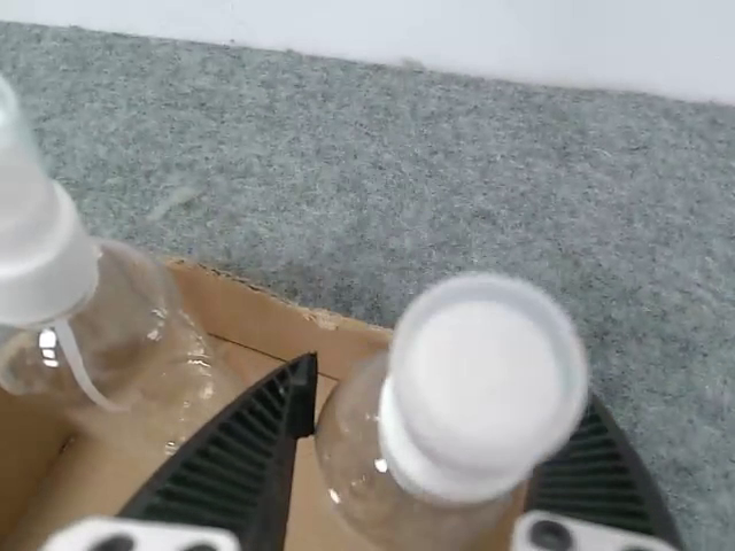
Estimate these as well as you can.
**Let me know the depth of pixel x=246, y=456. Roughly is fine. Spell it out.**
four inches

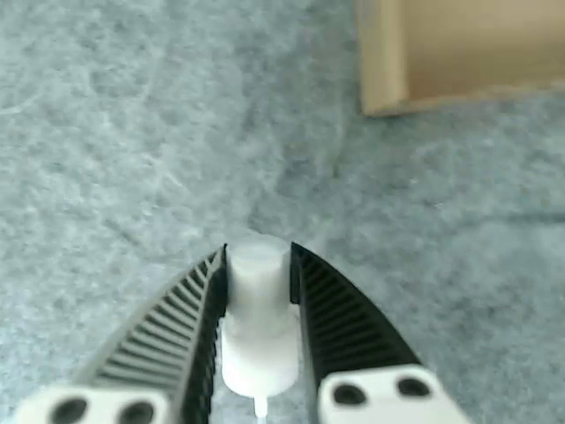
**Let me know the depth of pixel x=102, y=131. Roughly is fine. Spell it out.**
eight inches

